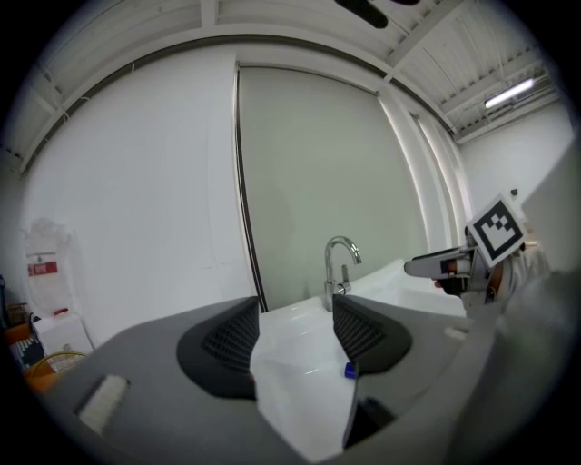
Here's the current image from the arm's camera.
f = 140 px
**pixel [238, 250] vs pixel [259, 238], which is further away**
Pixel [259, 238].

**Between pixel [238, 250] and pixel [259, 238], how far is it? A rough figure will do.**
166mm.

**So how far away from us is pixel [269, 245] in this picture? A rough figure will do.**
589mm.

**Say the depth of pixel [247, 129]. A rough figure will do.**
615mm.

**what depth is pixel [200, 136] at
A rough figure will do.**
413mm.

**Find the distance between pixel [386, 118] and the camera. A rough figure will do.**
1027mm.

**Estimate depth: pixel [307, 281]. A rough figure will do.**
615mm.

